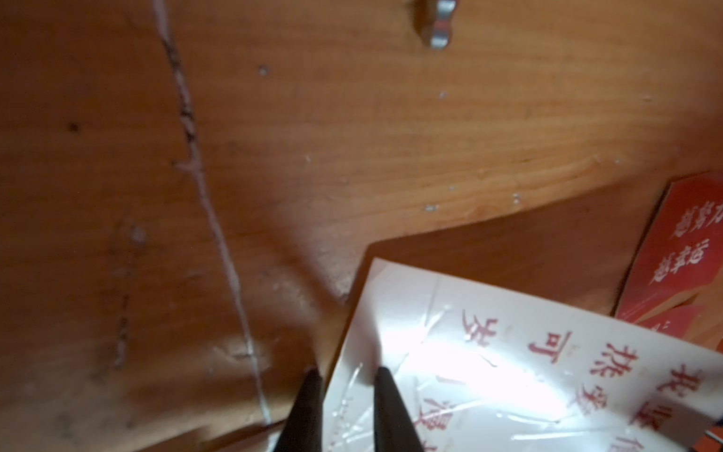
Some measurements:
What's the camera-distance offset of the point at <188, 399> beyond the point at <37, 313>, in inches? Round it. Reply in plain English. Subtracting the depth of the point at <37, 313> from that of the point at <188, 399> gives 1 inch.
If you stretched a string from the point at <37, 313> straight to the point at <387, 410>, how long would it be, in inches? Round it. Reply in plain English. Between the point at <37, 313> and the point at <387, 410>, the distance is 3 inches.
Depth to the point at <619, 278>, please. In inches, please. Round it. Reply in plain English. Relative to the camera, the point at <619, 278> sits at a depth of 7 inches.
